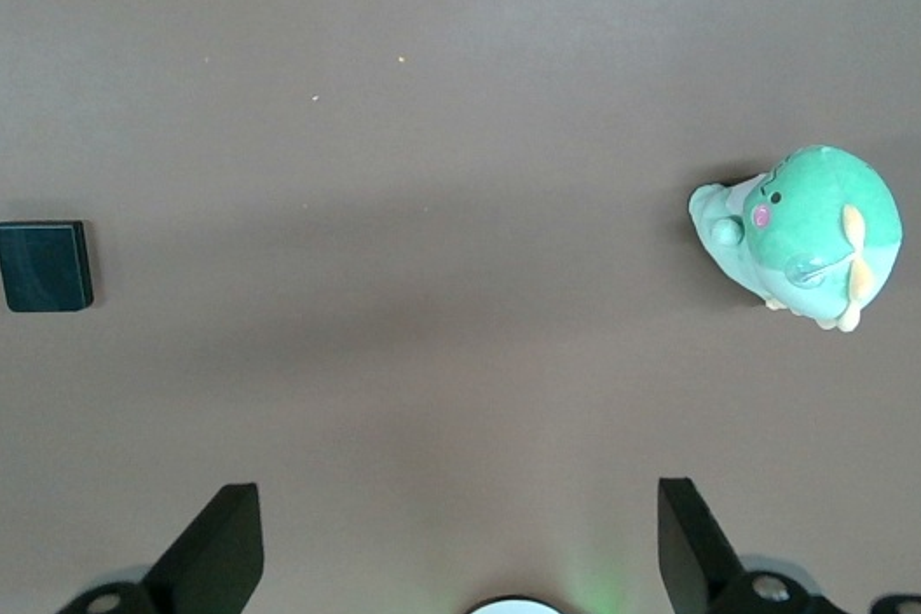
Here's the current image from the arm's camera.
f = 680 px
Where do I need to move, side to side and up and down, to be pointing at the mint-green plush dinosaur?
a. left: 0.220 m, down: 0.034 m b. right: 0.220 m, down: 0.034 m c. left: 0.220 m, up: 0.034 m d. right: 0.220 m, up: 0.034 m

d

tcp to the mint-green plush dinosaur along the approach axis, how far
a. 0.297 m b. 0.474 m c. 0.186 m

a

